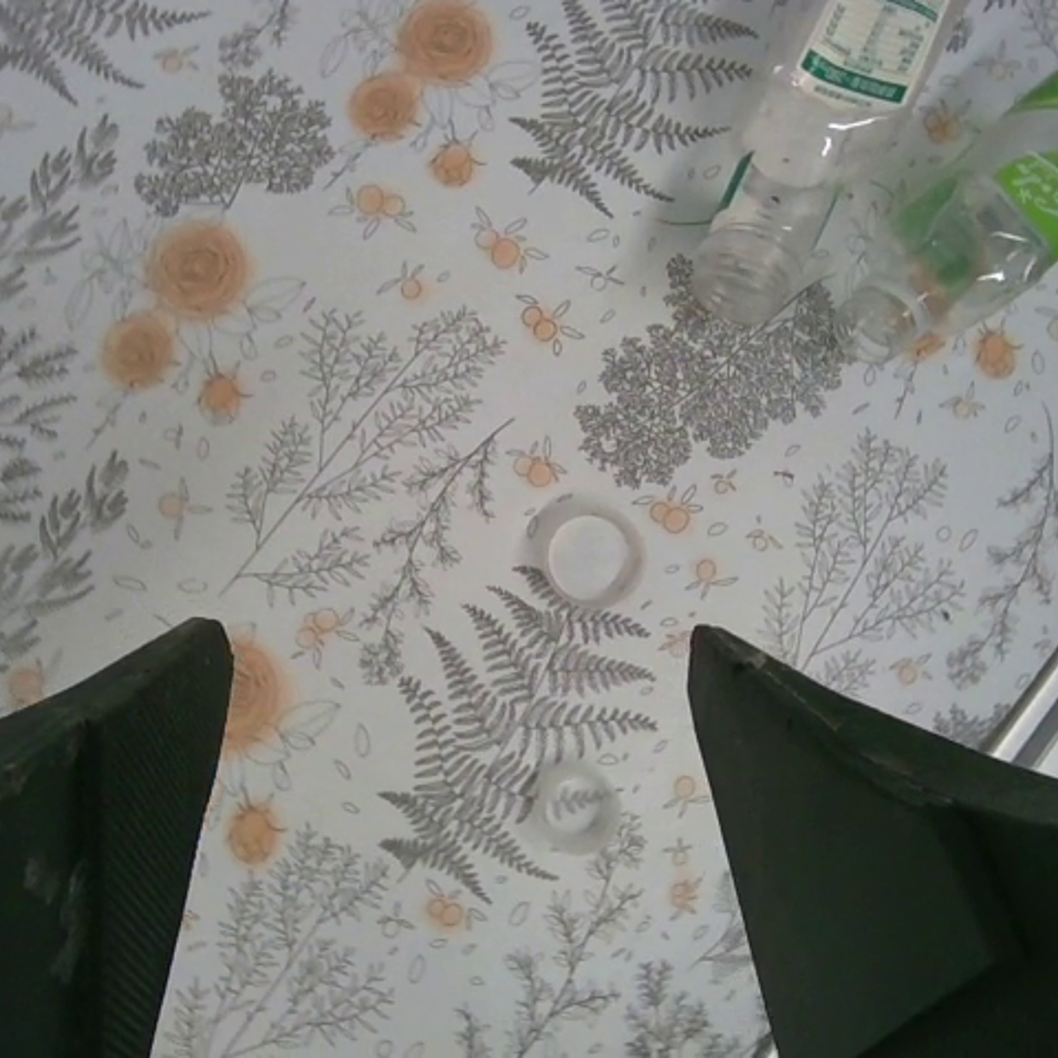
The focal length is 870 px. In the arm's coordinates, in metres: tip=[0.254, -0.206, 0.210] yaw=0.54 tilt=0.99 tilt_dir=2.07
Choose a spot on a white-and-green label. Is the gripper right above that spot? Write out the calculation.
White-and-green label: pixel (871, 45)
Where the gripper would land: (430, 637)
Gap right in the image ≈ 0.163 m
Gap up in the image ≈ 0.224 m
Image right, in the arm's axes = (cos(yaw), sin(yaw)) = (cos(0.54), sin(0.54)) = (0.858, 0.514)
Image up, in the arm's axes = (-sin(yaw), cos(yaw)) = (-0.514, 0.858)
Move = gap right · image right + gap up · image up = 0.163 · (0.858, 0.514) + 0.224 · (-0.514, 0.858) = (0.025, 0.276) m
New position = tip + move = (0.254, -0.206) + (0.025, 0.276) = (0.279, 0.070) m
Length of the move = √(0.025² + 0.276²) = 0.277 m
Lined up (within 0.02 m)? 0.277 ≥ 0.02, so no
